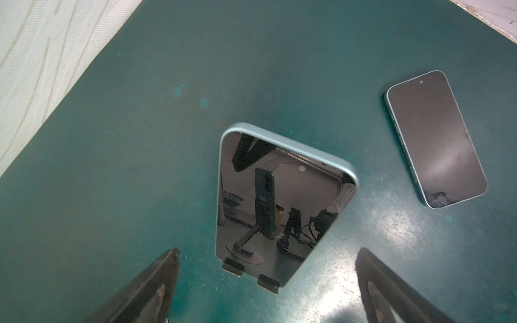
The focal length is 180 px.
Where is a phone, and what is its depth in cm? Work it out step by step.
Location: (446, 169)
Edge pixels: (404, 152), (466, 129)
Size in pixels = √((466 − 404)² + (152 − 129)²) = 66 px
Real size ≈ 7.8 cm
Depth = focal length × real size ÷ size in pixels = 180 × 7.8 ÷ 66 = 21.3 cm
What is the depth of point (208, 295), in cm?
24.0
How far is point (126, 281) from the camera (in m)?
0.25
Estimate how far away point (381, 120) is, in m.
0.23
